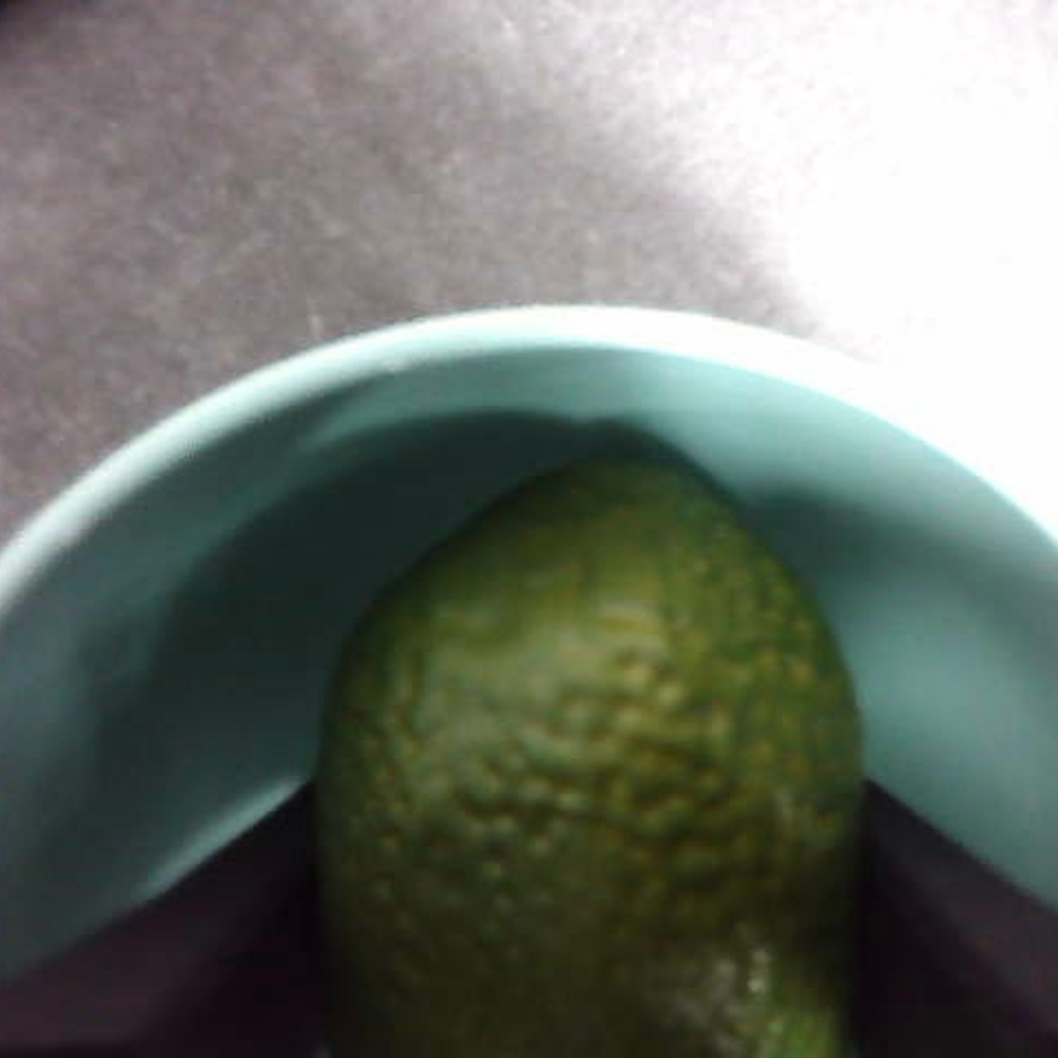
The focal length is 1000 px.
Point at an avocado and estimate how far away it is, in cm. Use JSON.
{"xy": [594, 783], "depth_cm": 7.9}
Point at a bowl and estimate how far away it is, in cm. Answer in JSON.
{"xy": [113, 704], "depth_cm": 9.6}
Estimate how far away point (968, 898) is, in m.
0.08
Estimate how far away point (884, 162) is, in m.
0.14
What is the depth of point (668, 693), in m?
0.08
